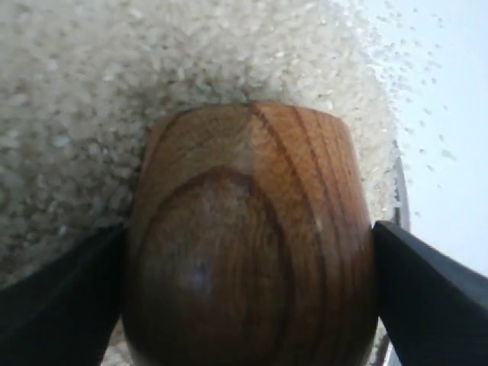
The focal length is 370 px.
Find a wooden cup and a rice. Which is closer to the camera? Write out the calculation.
Wooden cup: at (252, 237), depth ≈ 8.0 cm
Rice: at (115, 91), depth ≈ 10.8 cm
Compare the depths: 8.0 < 10.8
Closer to the camera: wooden cup
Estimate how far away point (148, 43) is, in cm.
11.3
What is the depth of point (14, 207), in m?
0.096
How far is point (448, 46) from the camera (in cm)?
27.7
